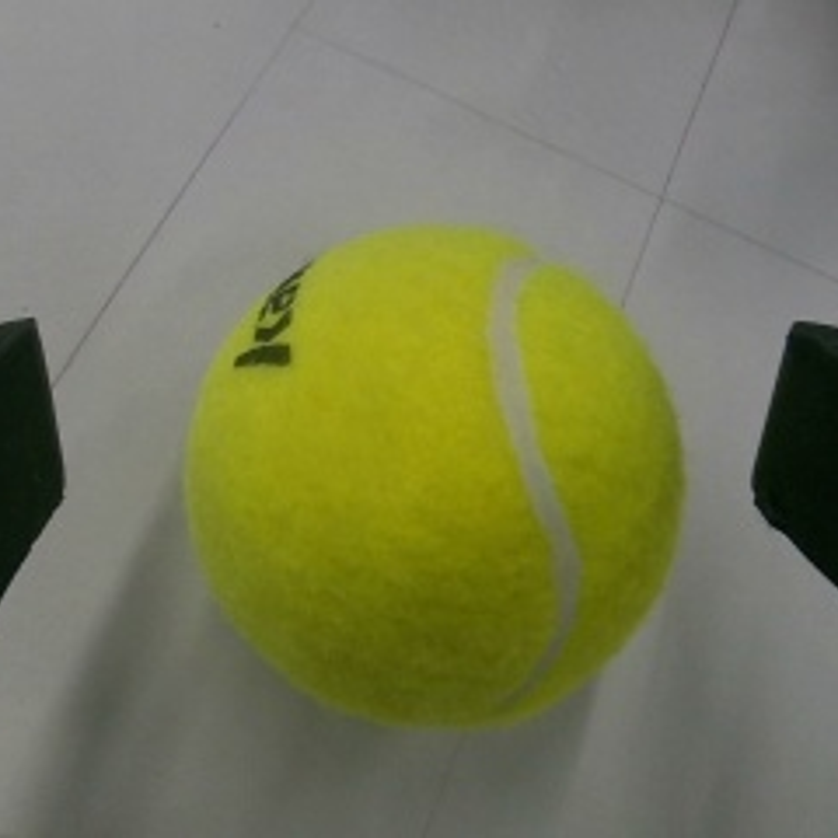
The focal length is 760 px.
Input: Would a 3 cm slot accommodate the tennis ball widthwise?
Output: no
